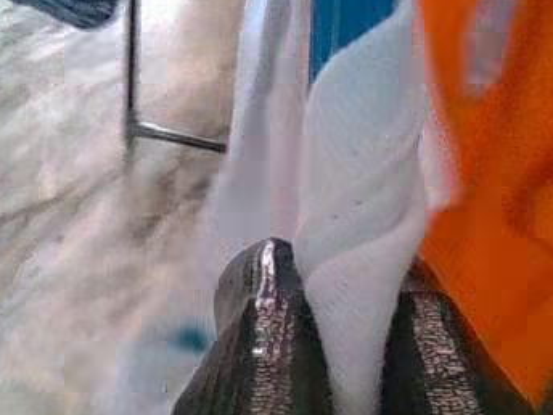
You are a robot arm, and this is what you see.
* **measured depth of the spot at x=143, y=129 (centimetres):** 115.2
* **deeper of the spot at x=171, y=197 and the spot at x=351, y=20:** spot at x=171, y=197
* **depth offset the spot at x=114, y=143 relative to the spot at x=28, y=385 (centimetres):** 30.9
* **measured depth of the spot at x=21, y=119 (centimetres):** 116.5
